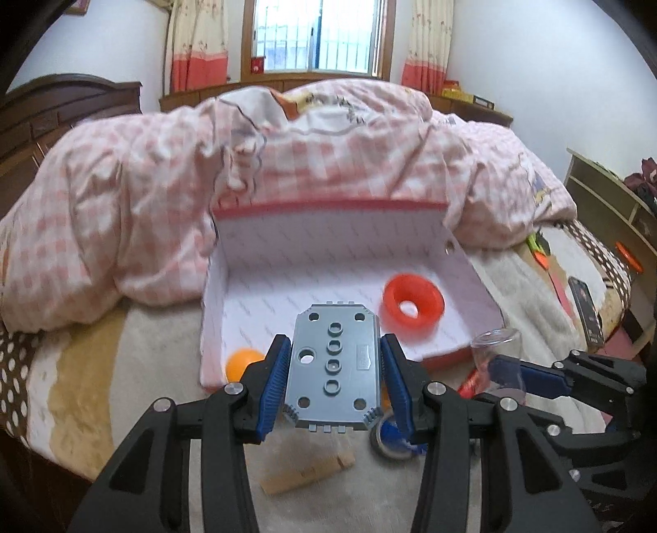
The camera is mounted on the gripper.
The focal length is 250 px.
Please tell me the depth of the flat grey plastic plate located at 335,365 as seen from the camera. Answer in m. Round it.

0.11 m, roughly.

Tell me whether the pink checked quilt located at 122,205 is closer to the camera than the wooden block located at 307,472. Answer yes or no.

No.

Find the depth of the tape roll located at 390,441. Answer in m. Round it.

About 0.17 m from the camera.

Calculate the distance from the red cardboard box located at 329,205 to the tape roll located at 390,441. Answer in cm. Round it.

My estimate is 23 cm.

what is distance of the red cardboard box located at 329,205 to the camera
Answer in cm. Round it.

26 cm or so.

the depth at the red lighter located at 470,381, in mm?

Approximately 206 mm.

